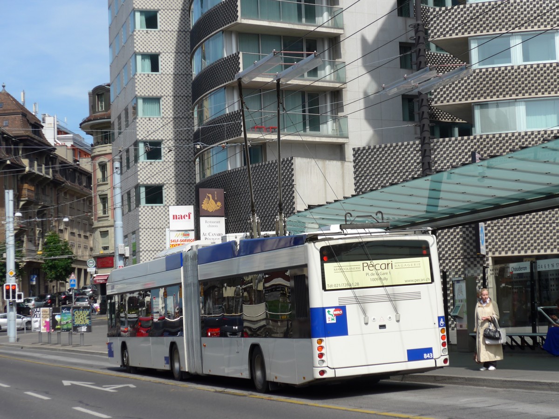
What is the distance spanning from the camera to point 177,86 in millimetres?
51812

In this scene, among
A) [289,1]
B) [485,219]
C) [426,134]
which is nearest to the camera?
[485,219]

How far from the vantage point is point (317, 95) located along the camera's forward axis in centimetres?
4209

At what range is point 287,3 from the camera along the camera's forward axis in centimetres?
4081

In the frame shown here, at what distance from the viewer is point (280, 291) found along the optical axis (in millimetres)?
14484

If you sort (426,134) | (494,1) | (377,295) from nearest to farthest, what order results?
(377,295) → (426,134) → (494,1)

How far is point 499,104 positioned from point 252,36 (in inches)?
530

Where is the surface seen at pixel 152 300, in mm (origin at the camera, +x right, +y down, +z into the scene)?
(-3341, 2388, 21375)

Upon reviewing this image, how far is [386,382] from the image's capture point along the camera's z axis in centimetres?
1623

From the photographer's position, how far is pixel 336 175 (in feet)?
130

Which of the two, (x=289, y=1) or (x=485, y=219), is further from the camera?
(x=289, y=1)

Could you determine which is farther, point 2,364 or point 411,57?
point 411,57

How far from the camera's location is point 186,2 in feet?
171

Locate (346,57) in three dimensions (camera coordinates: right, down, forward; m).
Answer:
(3.48, -7.88, 42.12)

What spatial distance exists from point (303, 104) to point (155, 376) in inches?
883

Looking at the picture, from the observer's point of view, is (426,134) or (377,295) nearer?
(377,295)

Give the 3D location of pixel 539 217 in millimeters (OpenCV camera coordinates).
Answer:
(10385, 307, 32594)

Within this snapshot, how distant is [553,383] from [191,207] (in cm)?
3137

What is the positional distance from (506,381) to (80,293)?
6782 centimetres

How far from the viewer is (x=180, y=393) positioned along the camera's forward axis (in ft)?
54.0

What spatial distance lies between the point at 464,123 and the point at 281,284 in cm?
2961

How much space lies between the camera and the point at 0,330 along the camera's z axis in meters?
63.8

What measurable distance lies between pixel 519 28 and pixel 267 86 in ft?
41.6
